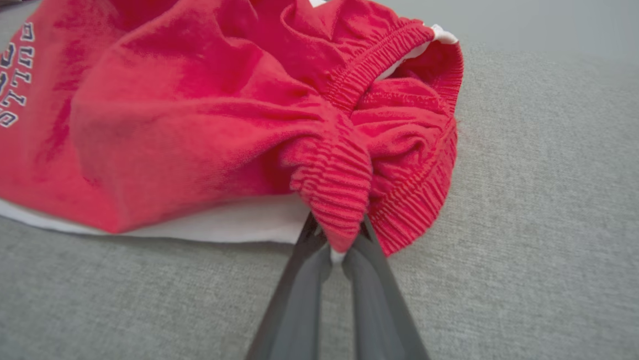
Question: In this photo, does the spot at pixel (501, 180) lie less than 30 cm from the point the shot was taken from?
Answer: yes

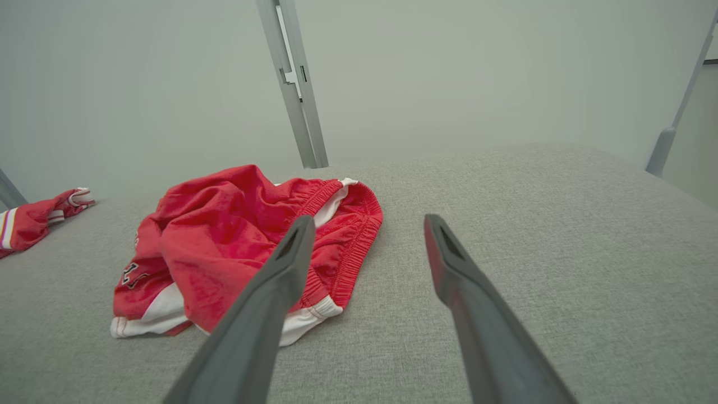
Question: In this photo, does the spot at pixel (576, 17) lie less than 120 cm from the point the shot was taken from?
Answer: yes

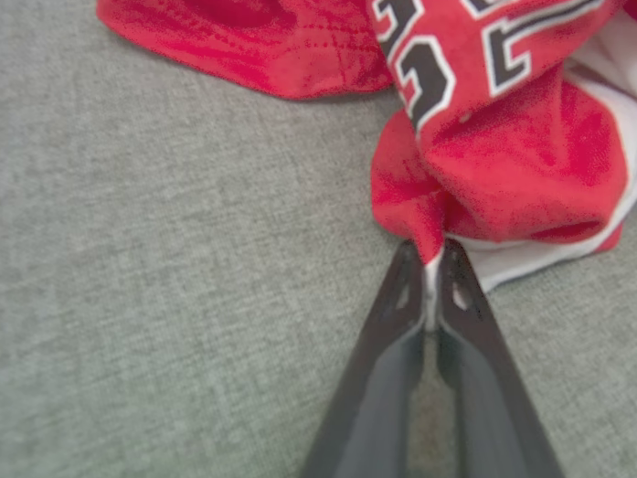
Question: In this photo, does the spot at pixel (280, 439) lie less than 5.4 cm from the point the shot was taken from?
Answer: no

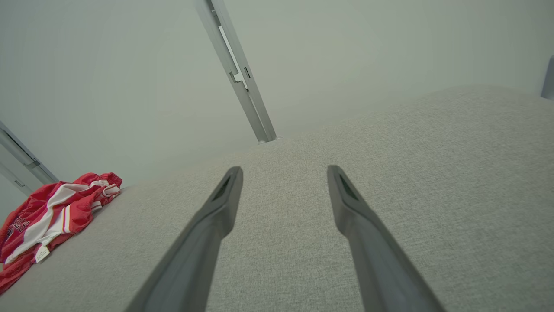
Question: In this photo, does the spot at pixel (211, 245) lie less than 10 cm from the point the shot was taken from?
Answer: yes

